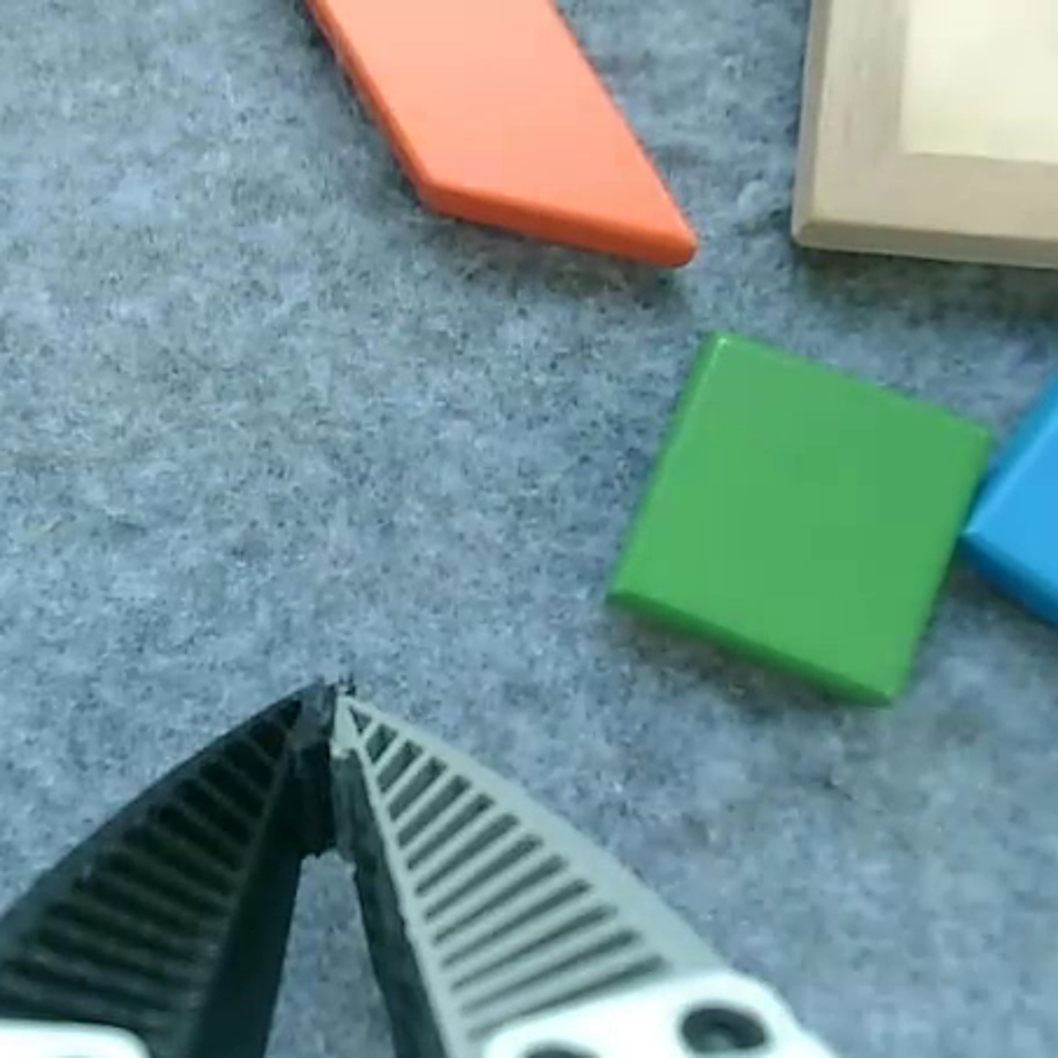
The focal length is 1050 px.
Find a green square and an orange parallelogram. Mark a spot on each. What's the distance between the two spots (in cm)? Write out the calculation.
Green square: at (792, 538), depth ≈ 12.4 cm
Orange parallelogram: at (512, 138), depth ≈ 13.1 cm
Offset in the image plane ≈ 5.9 cm
Depth offset = 13.1 - 12.4 = 0.7 cm
Total distance = √(offset in the image plane² + depth offset²) = √(5.9² + 0.7²) = 5.9 cm
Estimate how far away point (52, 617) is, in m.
0.14
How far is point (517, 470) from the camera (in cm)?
13.7
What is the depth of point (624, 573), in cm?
12.5
